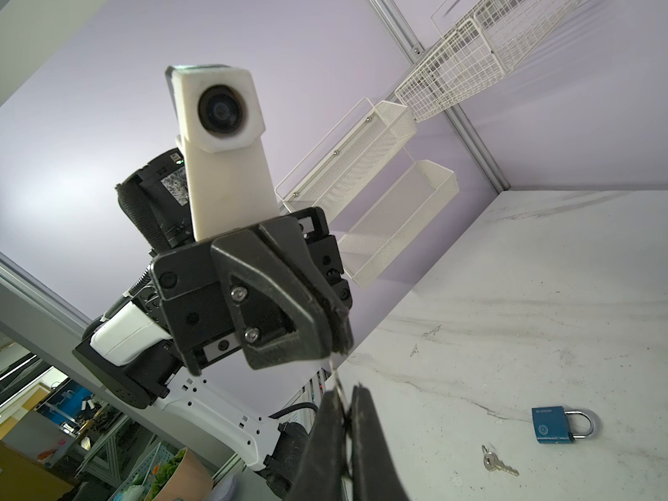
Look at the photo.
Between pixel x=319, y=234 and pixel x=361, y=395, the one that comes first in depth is pixel x=361, y=395.
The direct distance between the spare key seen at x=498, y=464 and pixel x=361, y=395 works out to 39.8 cm.
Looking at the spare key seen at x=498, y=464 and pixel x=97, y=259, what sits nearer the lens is the spare key seen at x=498, y=464.
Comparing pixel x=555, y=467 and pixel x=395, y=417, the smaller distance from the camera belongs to pixel x=555, y=467.
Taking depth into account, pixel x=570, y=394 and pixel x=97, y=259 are 92.4 cm apart.
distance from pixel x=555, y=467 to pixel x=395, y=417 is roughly 25.9 cm
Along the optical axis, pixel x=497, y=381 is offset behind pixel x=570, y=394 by 8.0 cm.
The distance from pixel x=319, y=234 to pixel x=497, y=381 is 40.7 cm.
